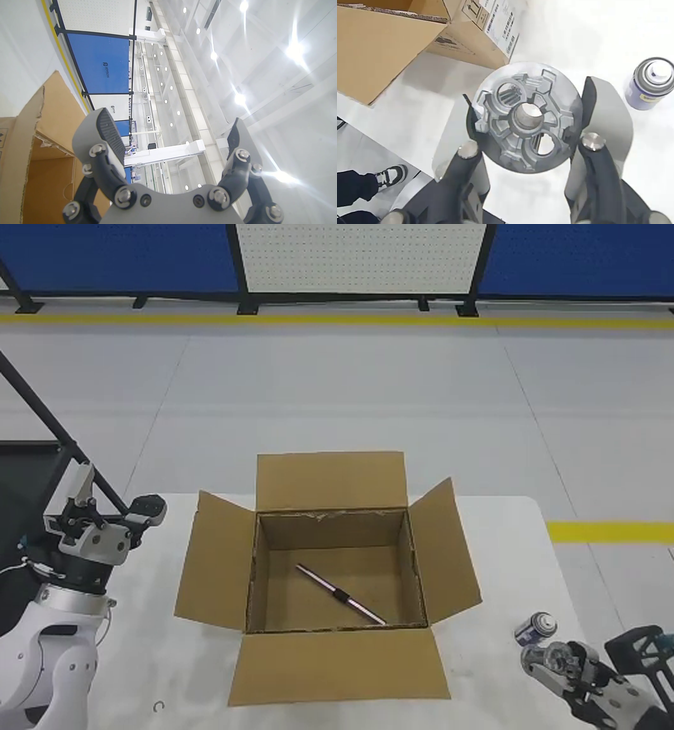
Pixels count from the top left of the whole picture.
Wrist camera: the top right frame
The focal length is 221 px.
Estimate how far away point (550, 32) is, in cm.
39.4
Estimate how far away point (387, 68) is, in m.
0.218
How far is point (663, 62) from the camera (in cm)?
21.9
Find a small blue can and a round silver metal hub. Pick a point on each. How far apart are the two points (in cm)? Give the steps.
Small blue can: pixel (651, 84), depth ≈ 23.3 cm
Round silver metal hub: pixel (527, 123), depth ≈ 10.6 cm
Gap in the image plane ≈ 12.9 cm
Depth gap = 23.3 − 10.6 = 12.7 cm
Total distance = √(gap in the image plane² + depth gap²) = √(12.9² + 12.7²) = 18.1 cm
